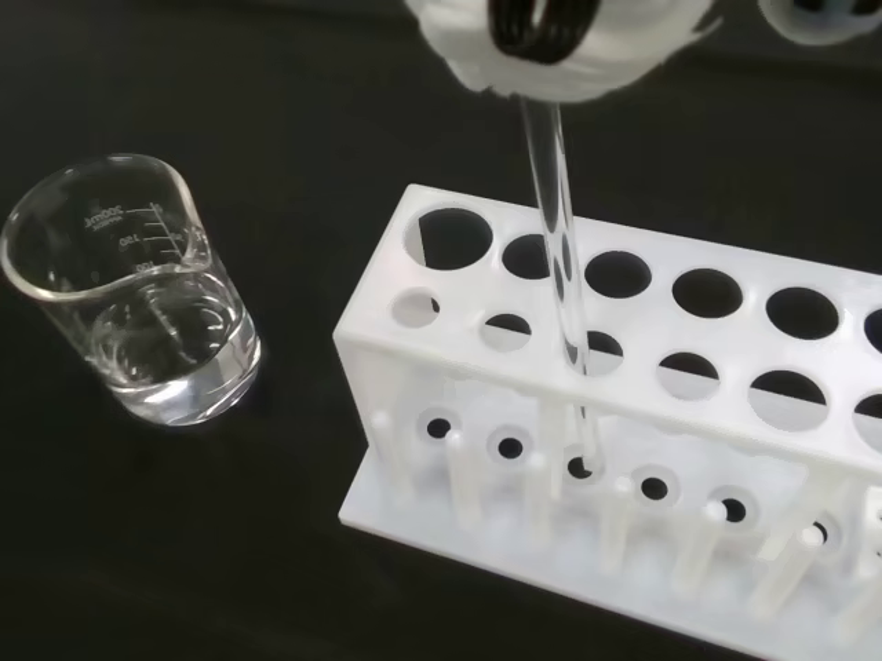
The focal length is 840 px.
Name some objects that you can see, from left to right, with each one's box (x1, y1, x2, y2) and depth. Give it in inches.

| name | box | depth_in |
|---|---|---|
| glass beaker | [0, 154, 260, 426] | 13.7 |
| white test tube rack | [335, 186, 882, 661] | 13.3 |

